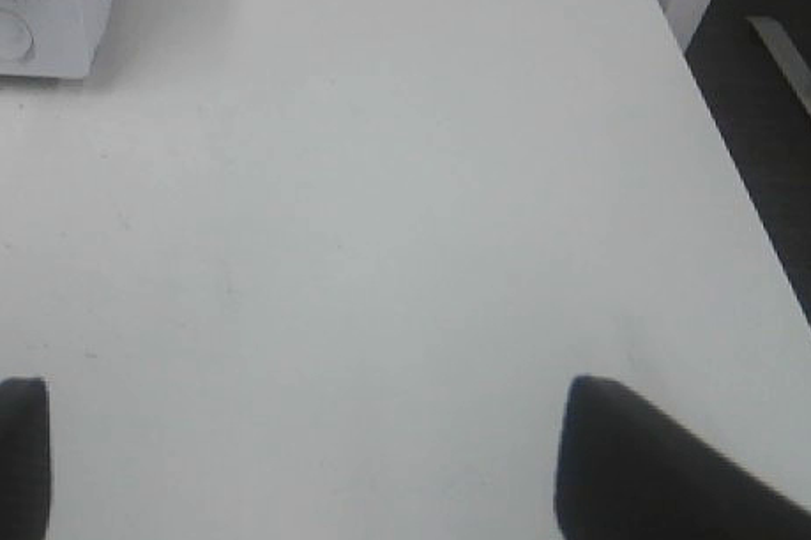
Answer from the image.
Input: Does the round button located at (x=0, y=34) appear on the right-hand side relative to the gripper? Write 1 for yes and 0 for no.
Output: 0
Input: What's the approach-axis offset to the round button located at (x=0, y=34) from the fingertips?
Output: 40 centimeters or so.
